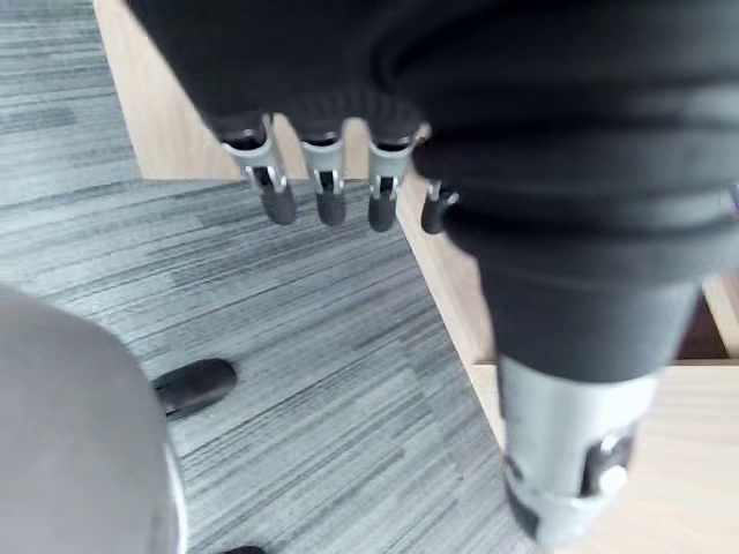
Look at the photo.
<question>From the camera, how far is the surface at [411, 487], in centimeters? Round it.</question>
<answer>64 cm.</answer>
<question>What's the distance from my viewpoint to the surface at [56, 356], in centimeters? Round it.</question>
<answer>15 cm.</answer>
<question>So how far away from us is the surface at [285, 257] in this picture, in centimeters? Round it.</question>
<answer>61 cm.</answer>
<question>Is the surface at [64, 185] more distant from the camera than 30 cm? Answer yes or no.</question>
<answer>Yes.</answer>
